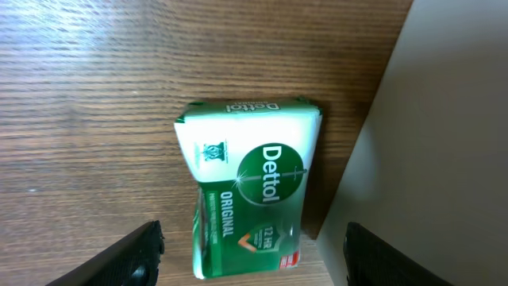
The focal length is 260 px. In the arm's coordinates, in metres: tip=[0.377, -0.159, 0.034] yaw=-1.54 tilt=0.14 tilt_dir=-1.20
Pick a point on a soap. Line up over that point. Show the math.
Soap: at (250, 187)
Spot straight below the gripper: (247, 210)
Gap right in the picture: about 0.000 m
Gap up in the picture: about 0.011 m
Picture right, in the arm's axes = (cos(yaw), sin(yaw)) = (cos(-1.54), sin(-1.54)) = (0.031, -1.000)
Picture up, in the arm's axes = (-sin(yaw), cos(yaw)) = (1.000, 0.031)
Move = gap right * picture right + gap up * picture up = 0.000 * (0.031, -1.000) + 0.011 * (1.000, 0.031) = (0.011, 0.000) m
New position = tip + move = (0.377, -0.159) + (0.011, 0.000) = (0.388, -0.159) m
Length of the move = sqrt(0.011^2 + 0.000^2) = 0.011 m
Lined up to begin with (within 0.02 m)? 0.011 < 0.02, so yes
